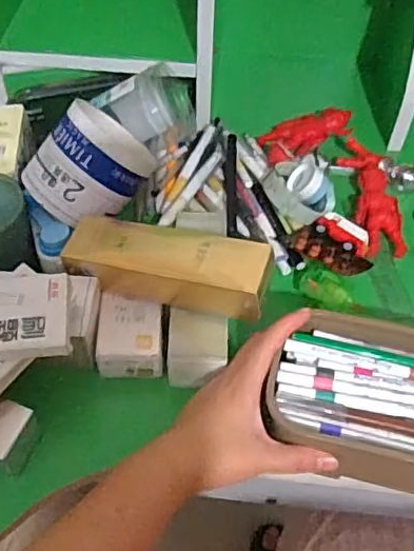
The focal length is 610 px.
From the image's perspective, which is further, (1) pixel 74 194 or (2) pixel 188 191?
(2) pixel 188 191

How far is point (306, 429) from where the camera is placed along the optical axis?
43.9 centimetres

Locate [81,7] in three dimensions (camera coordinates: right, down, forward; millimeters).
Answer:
(-155, -331, 741)

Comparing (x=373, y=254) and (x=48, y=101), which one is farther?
(x=48, y=101)

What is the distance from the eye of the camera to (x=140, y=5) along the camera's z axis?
755mm

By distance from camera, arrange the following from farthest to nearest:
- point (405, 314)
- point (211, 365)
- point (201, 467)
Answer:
point (405, 314) > point (211, 365) > point (201, 467)

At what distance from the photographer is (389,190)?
0.66m

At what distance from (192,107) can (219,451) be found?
1.267 ft

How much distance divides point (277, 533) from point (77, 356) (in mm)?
412

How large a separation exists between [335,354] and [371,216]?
8.09 inches

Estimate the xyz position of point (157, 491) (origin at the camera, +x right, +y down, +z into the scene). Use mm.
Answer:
(-34, 147, 414)

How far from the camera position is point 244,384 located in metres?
0.46

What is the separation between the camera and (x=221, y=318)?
1.681 feet

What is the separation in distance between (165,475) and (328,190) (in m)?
0.34

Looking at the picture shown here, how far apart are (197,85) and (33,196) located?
22.9 centimetres

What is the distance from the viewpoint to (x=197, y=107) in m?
0.67

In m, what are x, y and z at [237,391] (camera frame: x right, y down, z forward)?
(0.023, 0.086, 0.457)

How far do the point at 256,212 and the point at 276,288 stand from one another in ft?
0.26

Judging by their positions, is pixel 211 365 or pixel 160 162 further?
pixel 160 162

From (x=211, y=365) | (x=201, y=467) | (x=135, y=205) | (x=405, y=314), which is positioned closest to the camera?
(x=201, y=467)

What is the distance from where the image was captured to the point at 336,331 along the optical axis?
20.85 inches

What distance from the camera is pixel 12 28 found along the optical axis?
71.6cm

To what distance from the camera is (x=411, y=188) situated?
65.9 centimetres
